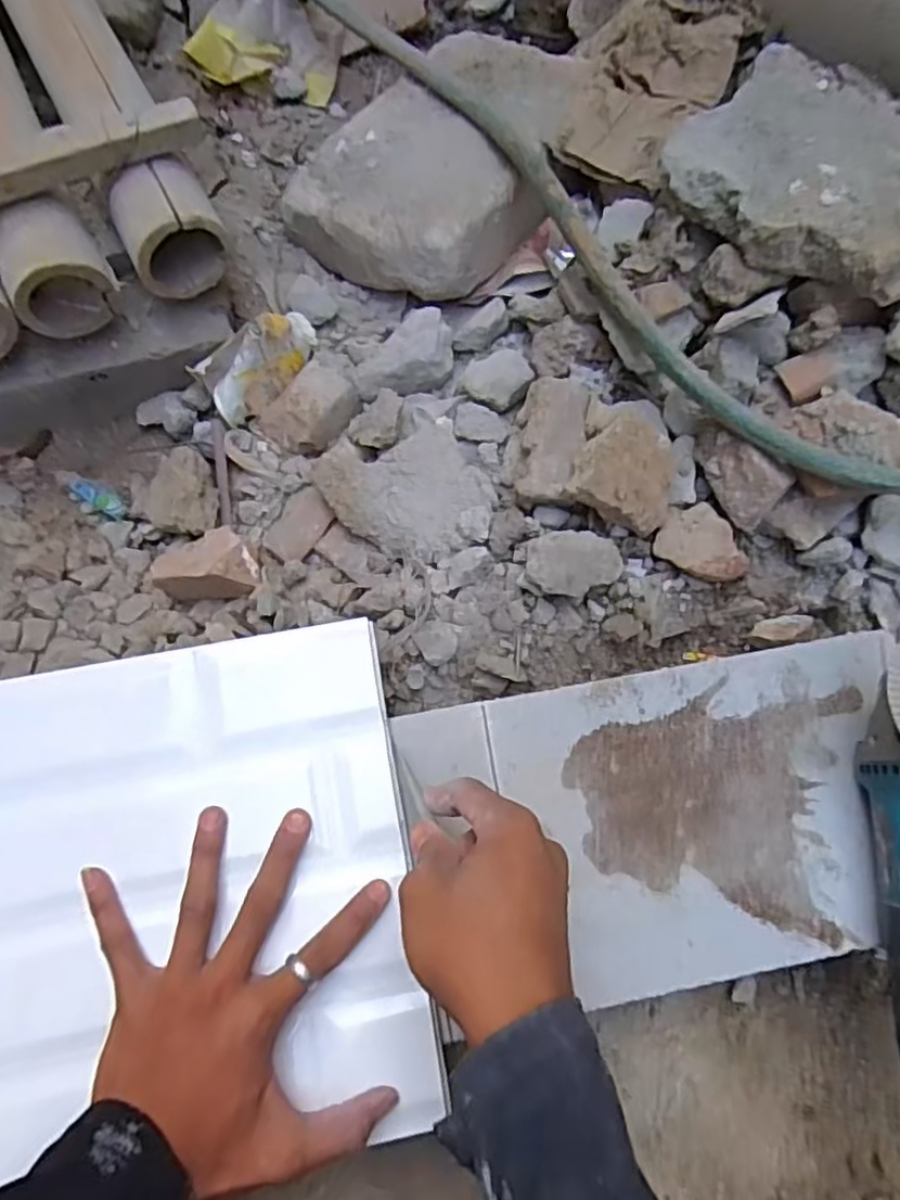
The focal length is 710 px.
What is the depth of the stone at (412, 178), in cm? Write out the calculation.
Edge pixels: (330, 136), (486, 281)
True span ≈ 19.7 cm
Span in pixels = √((486 - 330)² + (281 - 136)²) = 213 px
Distance from the camera = focal length · true span / span in pixels = 710 · 19.7 / 213 = 65.7 cm
